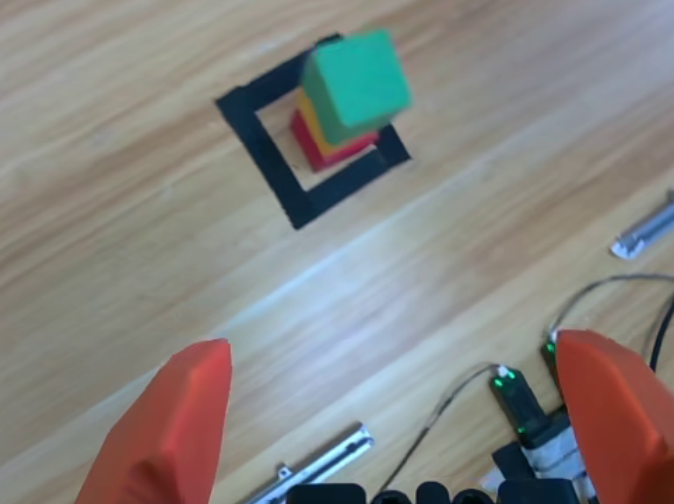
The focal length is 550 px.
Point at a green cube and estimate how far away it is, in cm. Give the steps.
Pixel: (354, 83)
Edges: (311, 102), (400, 67)
Size in pixels = sqrt((400 - 311)^2 + (102 - 67)^2) = 96 px
Physical size: about 5.1 cm
Depth = focal length * physical size / size in pixels = 550 * 5.1 / 96 = 29.2 cm
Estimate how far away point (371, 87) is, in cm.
27.7
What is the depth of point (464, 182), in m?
0.418
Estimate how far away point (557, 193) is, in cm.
43.7
